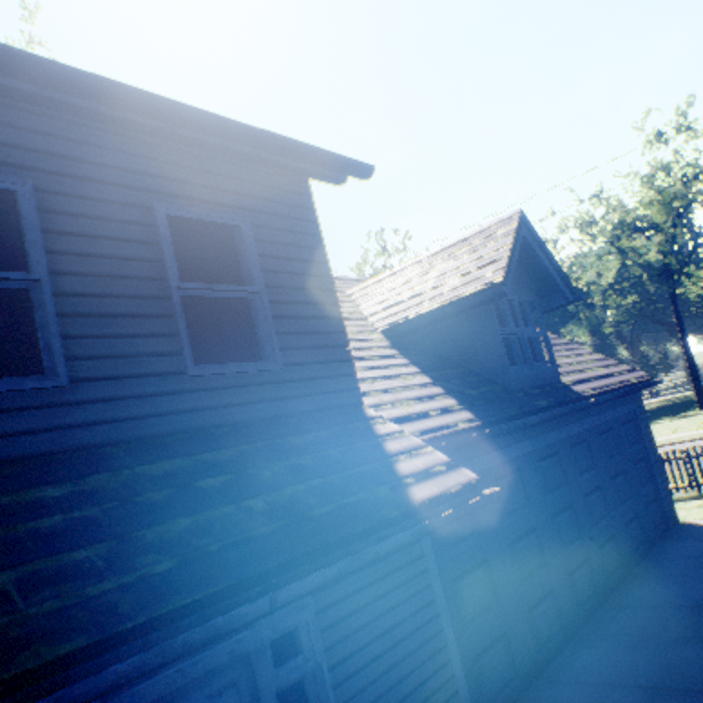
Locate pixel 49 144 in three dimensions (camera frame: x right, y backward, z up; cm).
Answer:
(-236, -482, 163)

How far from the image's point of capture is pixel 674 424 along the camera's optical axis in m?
36.0

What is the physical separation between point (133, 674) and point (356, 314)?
920cm

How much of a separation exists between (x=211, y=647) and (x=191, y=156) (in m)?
4.40

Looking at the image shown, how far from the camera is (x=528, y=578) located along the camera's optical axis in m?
7.98

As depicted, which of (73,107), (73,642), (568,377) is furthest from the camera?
(568,377)

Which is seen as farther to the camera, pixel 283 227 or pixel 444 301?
pixel 444 301

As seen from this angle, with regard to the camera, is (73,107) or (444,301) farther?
(444,301)

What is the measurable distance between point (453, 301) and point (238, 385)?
17.1 ft

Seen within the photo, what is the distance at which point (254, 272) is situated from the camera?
589cm

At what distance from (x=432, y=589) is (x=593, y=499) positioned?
5183mm

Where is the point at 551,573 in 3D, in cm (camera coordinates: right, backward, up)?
(305, -848, -336)

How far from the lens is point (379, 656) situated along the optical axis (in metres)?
5.64

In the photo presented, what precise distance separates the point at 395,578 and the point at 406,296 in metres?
6.07

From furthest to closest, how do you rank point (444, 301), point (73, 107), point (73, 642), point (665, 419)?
point (665, 419) → point (444, 301) → point (73, 107) → point (73, 642)

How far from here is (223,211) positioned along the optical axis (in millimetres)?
5899

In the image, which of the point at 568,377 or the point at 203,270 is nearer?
the point at 203,270

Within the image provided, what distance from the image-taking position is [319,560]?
3.99 metres

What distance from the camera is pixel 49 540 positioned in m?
3.38

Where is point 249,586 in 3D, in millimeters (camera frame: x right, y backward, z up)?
(-608, -3544, -1428)

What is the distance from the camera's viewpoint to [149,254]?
16.9ft

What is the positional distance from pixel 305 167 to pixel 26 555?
490cm

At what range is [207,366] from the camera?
17.2 feet
